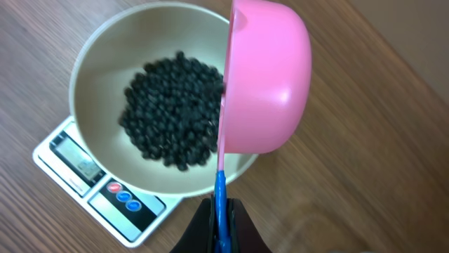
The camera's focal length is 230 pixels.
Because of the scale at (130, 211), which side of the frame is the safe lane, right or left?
Right.
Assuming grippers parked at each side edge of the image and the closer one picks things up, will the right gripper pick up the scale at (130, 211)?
No.
